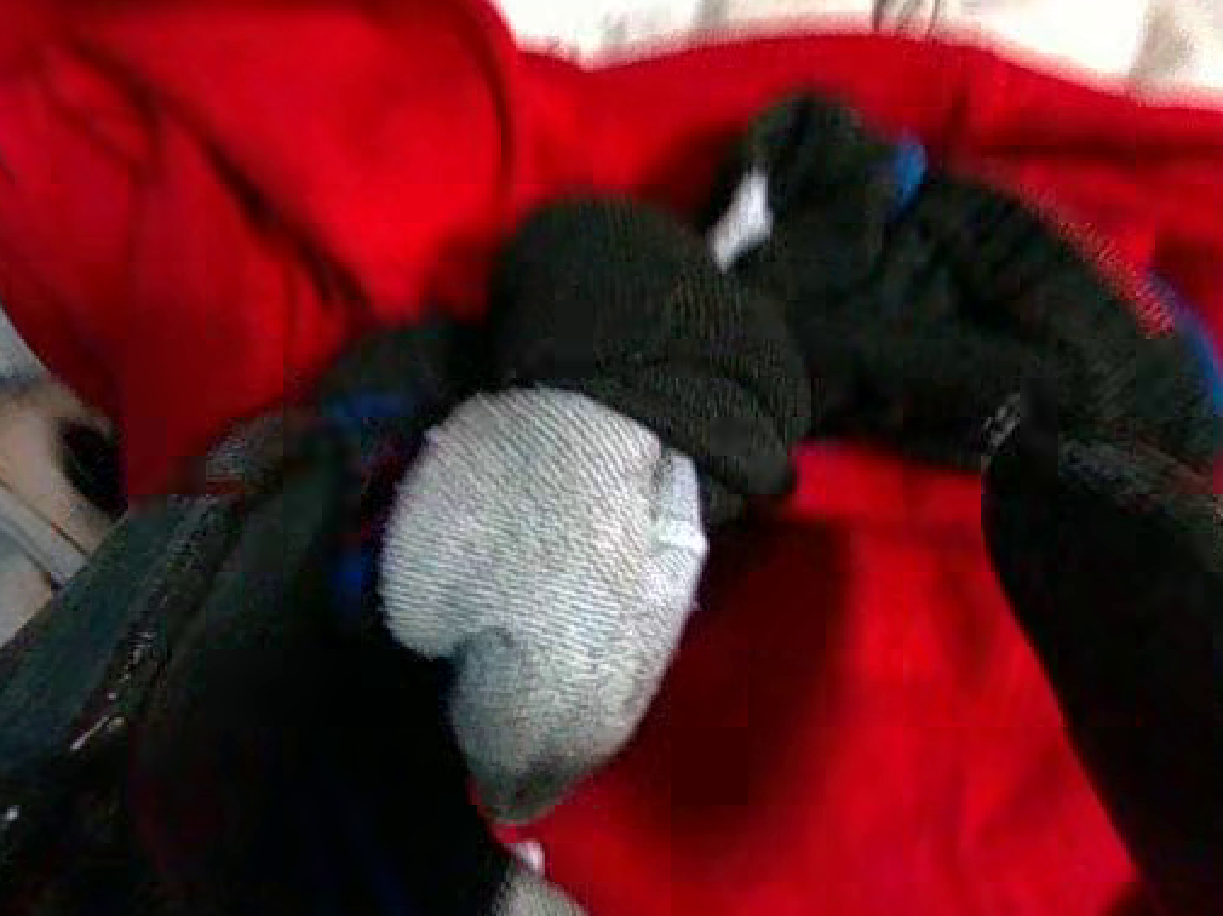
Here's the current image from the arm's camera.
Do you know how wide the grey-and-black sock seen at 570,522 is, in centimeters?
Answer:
Just about 2.8 centimeters.
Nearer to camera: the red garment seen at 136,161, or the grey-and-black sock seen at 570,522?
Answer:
The grey-and-black sock is closer.
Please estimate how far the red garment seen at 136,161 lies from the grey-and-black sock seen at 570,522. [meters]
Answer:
Somewhere around 0.090 meters.
